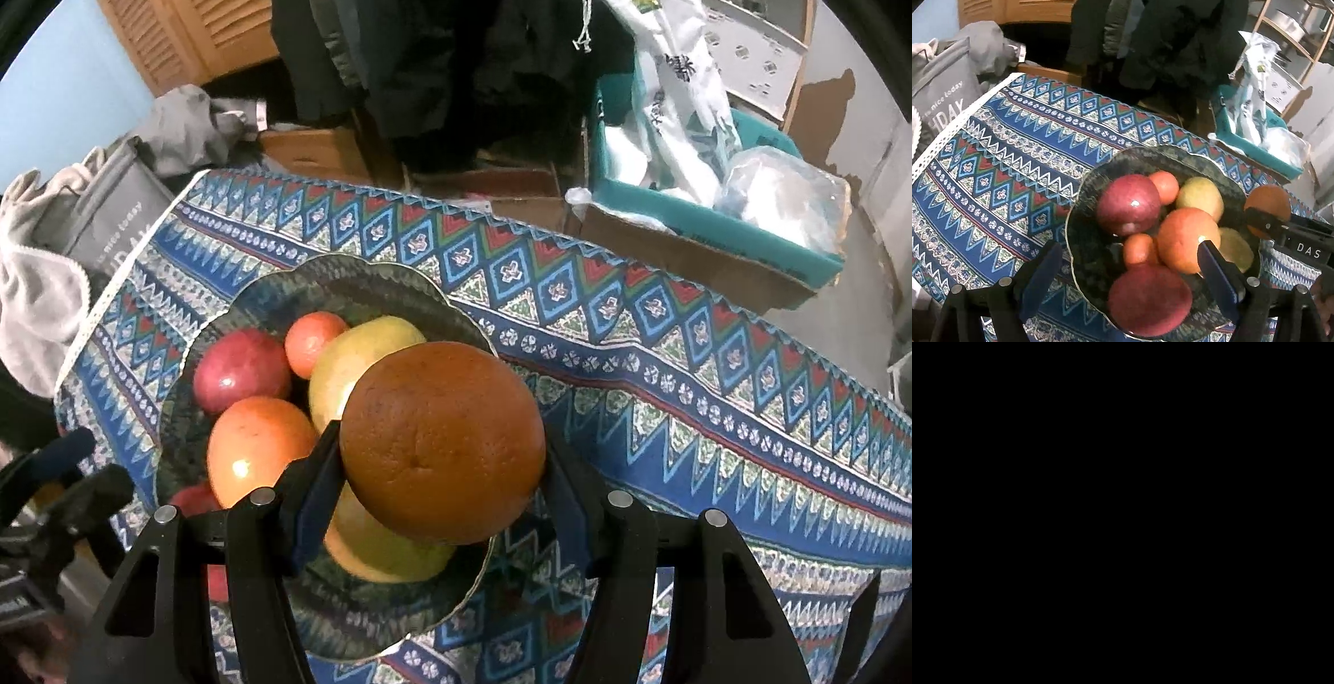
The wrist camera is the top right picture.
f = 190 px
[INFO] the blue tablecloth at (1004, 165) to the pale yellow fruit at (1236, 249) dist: 323 mm.
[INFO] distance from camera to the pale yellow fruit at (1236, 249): 174 mm.
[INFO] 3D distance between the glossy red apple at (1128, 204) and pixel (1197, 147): 194 mm.
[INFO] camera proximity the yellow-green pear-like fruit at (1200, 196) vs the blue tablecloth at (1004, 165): The yellow-green pear-like fruit.
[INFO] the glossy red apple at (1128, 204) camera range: 189 mm.
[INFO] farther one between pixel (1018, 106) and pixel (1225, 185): Pixel (1018, 106).
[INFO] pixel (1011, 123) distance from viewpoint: 283 mm.
